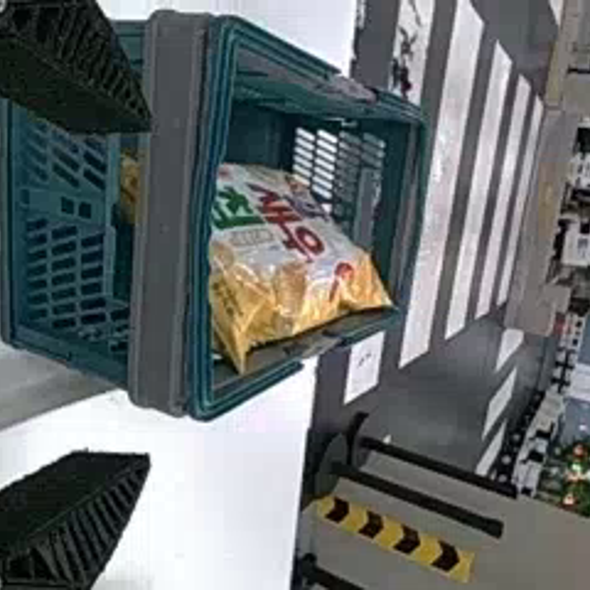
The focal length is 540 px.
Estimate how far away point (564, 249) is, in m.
8.569
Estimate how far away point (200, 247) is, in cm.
25.7
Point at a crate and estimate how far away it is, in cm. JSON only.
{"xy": [104, 286], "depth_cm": 29.4}
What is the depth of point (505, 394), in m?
7.898
